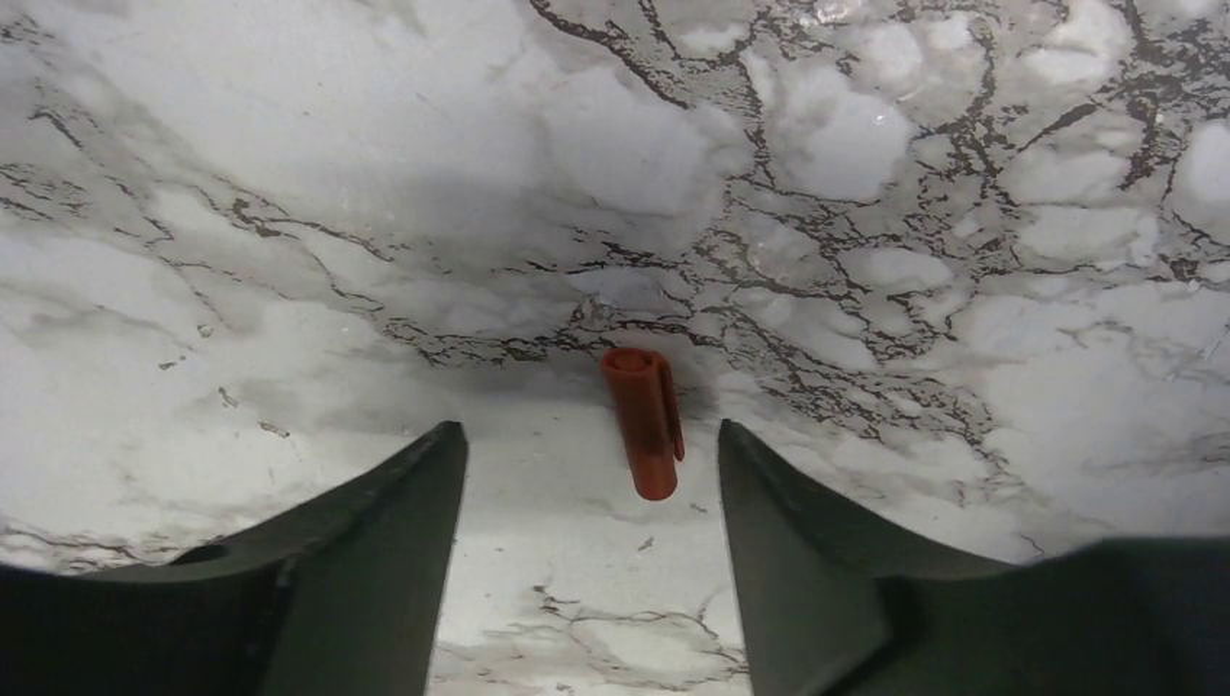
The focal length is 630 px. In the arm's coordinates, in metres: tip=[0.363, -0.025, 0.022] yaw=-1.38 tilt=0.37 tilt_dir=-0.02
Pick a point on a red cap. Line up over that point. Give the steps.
Red cap: at (638, 377)
Spot straight below the gripper: (589, 420)
Error right in the picture ~ 0.011 m
Error up in the picture ~ 0.017 m
Picture right, in the arm's axes = (cos(yaw), sin(yaw)) = (cos(-1.38), sin(-1.38)) = (0.190, -0.982)
Picture up, in the arm's axes = (-sin(yaw), cos(yaw)) = (0.982, 0.190)
Move = error right * picture right + error up * picture up = 0.011 * (0.190, -0.982) + 0.017 * (0.982, 0.190) = (0.019, -0.008) m
Target = tip + move = (0.363, -0.025) + (0.019, -0.008) = (0.382, -0.033) m
Length of the move = sqrt(0.019**2 + (-0.008)**2) = 0.021 m
Already lined up (within 0.02 m)? 0.021 >= 0.02, so no
